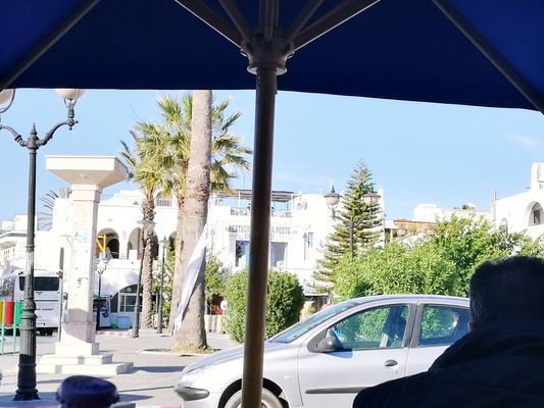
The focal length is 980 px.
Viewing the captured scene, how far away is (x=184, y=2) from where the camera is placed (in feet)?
10.9

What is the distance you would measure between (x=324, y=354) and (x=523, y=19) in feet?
21.4

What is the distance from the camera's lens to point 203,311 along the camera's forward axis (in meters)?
26.3

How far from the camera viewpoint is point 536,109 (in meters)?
4.90

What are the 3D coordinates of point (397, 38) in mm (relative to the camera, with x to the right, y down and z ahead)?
(592, -781, 4577)

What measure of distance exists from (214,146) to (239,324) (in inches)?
791

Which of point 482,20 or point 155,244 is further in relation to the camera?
point 155,244

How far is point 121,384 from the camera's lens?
17.3 metres

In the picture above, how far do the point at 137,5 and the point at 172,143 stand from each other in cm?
3415

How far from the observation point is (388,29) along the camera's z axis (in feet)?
14.9

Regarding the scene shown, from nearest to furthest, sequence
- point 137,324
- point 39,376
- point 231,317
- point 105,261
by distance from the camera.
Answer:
point 39,376, point 231,317, point 137,324, point 105,261

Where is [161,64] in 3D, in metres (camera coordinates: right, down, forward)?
(-0.55, -0.70, 4.93)

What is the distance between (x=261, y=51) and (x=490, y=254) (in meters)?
17.6

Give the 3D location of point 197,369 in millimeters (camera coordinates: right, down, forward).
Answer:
(-800, 1794, 10699)

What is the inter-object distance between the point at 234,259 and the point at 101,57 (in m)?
66.3

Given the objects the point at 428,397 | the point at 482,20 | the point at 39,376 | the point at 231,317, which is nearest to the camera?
the point at 428,397

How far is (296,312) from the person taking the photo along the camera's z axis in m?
21.3

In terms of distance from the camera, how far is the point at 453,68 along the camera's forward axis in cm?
476

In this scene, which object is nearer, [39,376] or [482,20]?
[482,20]

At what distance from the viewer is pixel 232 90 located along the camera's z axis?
4891 millimetres

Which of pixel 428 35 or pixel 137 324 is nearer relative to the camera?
pixel 428 35

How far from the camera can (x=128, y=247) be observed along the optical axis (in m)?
70.9

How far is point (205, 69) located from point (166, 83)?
27cm
